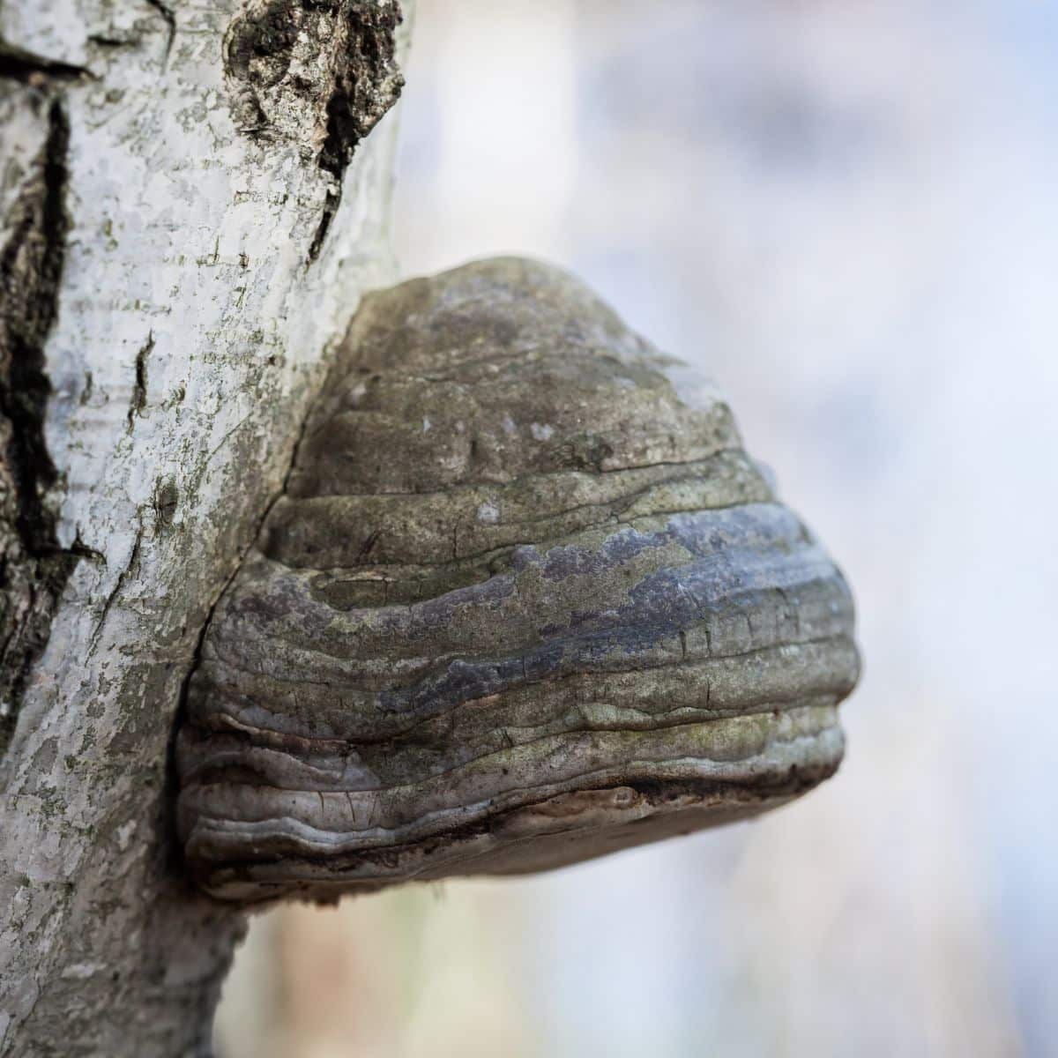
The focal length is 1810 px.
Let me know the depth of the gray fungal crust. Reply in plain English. 0.336 m from the camera.
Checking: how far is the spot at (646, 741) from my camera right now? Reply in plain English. The spot at (646, 741) sits about 0.336 m away.
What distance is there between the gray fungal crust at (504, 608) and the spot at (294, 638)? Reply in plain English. roughly 0.041 m
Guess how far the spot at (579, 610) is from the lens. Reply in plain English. Its depth is about 0.335 m.
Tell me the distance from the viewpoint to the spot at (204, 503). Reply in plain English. About 0.343 m.
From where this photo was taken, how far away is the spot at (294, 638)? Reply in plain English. Roughly 0.343 m.
